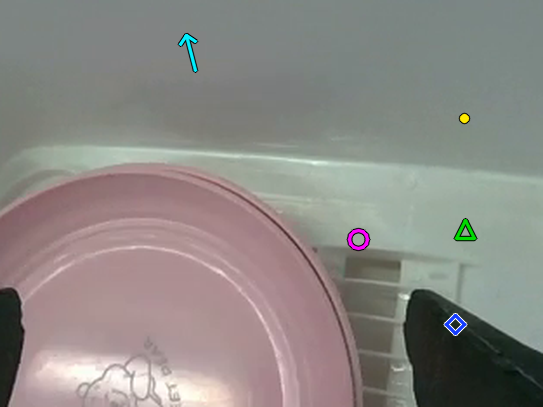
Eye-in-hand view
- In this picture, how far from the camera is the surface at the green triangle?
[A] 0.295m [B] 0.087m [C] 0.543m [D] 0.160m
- A
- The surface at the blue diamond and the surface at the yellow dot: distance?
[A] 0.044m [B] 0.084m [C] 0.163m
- C
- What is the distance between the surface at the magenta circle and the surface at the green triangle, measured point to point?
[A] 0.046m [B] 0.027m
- A
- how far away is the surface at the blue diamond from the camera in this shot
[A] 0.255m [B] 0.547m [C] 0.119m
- C
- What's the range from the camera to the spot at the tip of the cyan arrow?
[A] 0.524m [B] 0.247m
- B
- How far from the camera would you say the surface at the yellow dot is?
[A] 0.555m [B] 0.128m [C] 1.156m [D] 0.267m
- D
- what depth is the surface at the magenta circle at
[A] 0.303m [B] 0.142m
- A
